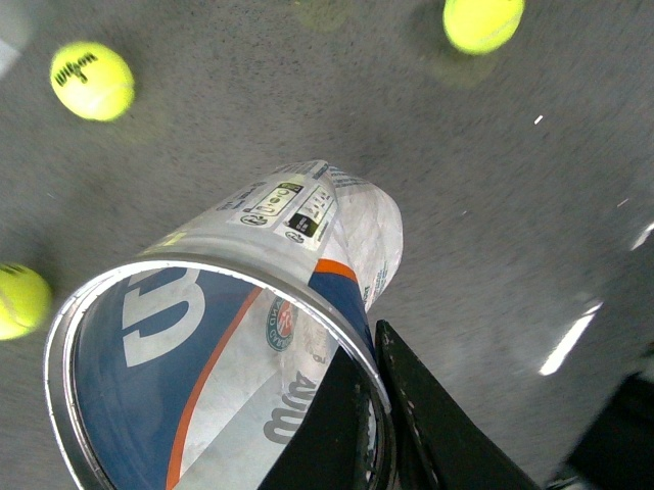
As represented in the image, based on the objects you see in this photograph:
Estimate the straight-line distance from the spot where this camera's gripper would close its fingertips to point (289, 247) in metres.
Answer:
0.033

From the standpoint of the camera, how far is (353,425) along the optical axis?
66mm

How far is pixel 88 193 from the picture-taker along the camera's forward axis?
1.318 ft

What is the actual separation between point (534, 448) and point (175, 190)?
40.0 centimetres

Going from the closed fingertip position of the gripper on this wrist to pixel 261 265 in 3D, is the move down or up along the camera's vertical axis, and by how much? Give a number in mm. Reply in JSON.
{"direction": "up", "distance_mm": 19}

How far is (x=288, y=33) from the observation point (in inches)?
15.94

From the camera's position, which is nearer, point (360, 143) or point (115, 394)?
point (115, 394)

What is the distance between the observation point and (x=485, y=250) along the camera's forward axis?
0.365m

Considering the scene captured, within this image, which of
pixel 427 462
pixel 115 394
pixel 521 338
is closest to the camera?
pixel 427 462

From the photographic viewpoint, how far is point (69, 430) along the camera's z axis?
0.287 ft

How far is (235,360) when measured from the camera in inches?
4.84

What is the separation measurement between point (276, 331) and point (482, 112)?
1.094 ft

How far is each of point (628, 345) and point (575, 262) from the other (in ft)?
0.270

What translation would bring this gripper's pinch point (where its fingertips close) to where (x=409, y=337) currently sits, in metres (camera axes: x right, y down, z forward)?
(0.064, 0.055, 0.259)

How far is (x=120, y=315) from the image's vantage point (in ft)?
0.316

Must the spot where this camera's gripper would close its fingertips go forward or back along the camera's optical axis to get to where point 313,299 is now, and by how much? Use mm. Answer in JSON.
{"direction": "back", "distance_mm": 27}

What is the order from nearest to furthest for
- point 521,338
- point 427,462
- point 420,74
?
point 427,462, point 521,338, point 420,74

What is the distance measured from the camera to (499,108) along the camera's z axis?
37.9 centimetres

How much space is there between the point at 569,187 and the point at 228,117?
0.327 meters

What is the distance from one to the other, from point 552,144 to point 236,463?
0.385 m

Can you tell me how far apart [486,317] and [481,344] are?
0.024 meters

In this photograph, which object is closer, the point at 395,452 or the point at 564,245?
the point at 395,452

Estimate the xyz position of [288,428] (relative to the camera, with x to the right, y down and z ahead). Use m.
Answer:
(-0.011, 0.050, 0.115)

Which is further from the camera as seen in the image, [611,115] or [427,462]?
[611,115]

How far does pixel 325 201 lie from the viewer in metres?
0.116

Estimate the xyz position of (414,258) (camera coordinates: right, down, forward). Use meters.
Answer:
(0.079, 0.007, 0.368)

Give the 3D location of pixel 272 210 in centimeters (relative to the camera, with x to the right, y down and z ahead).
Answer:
(-1.3, -0.9, 9.6)
